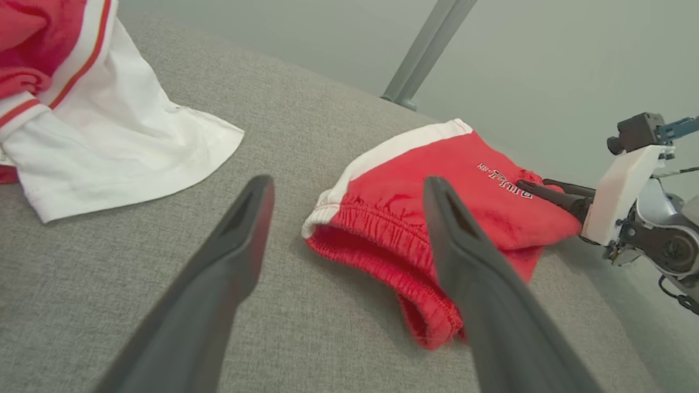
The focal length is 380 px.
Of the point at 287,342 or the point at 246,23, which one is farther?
the point at 246,23

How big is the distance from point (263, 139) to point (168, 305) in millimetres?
224

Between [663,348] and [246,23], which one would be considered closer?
[663,348]

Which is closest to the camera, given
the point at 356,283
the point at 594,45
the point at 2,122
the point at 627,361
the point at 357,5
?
the point at 2,122

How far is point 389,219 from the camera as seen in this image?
0.212 metres

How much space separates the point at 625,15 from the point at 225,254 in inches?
35.53

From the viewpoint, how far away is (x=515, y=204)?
0.317m

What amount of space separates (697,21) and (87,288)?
103.7 centimetres

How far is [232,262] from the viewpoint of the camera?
80 mm

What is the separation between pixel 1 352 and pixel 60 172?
0.082 meters

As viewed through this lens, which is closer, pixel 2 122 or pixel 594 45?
pixel 2 122

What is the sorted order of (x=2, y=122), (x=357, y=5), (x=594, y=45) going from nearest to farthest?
(x=2, y=122)
(x=357, y=5)
(x=594, y=45)

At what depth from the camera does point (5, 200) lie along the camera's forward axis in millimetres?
174

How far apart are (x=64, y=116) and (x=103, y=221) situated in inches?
2.94

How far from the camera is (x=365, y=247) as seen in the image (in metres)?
0.219

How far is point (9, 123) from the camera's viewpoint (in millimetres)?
165

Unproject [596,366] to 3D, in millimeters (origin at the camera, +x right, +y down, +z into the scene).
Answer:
(176, 121, 280)

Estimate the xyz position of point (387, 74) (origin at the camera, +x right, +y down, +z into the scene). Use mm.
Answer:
(76, -245, 746)

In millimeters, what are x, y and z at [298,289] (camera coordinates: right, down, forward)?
(-28, 51, 213)

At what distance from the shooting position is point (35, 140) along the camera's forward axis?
173mm

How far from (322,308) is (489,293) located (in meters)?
0.151

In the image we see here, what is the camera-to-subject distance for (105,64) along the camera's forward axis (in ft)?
0.692

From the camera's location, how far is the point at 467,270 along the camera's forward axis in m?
0.080
